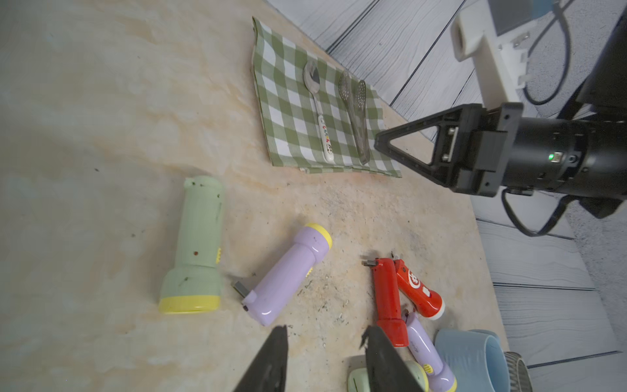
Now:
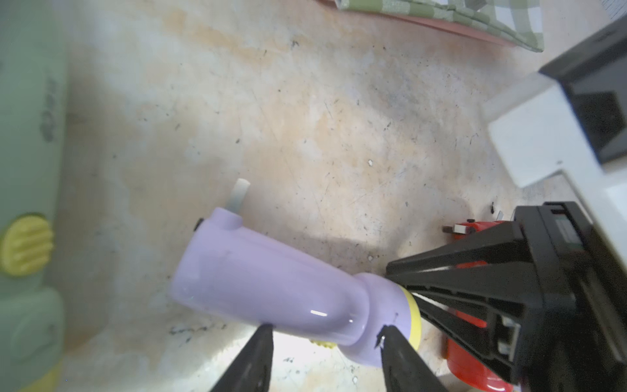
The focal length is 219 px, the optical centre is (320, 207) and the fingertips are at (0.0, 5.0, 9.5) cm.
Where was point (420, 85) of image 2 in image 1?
[343, 196]
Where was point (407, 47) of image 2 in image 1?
[335, 180]
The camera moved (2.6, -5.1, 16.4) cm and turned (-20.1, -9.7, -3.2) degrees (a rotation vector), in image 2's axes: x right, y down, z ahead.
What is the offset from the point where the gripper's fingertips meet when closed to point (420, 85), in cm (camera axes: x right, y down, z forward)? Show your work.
Same point in image 1: (343, 196)
Lens distortion: small
With the camera's turn undone = (343, 196) rotated by (20.1, 9.7, 3.2) degrees = (389, 115)
Parallax in x = 389 - 420 = -31 px
Pixels from centre = 389 - 320 = 69 px
Depth = (focal length * move right - pixels from centre * move ahead) / parallax = (219 * 2.6 - 69 * 16.4) / (-31) = (569.4 - 1131.6) / (-31) = -562.2 / (-31) = 18.1 cm
Right of the camera: about 8.2 cm
Down from the camera: about -9.5 cm
Offset = (right, down, depth) - fingertips = (8.2, -9.5, 18.1) - (0.0, 5.0, 9.5) = (8.2, -14.5, 8.6) cm
Between the fingers? no
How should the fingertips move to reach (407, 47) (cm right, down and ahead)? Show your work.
Same point in image 1: (335, 180)
Lens distortion: small, but non-square pixels can throw off triangulation
Estimated depth: about 17.1 cm
Right of the camera: about 6.7 cm
Down from the camera: about -11.7 cm
Offset = (right, down, depth) - fingertips = (6.7, -11.7, 17.1) - (0.0, 5.0, 9.5) = (6.7, -16.7, 7.6) cm
Between the fingers? no
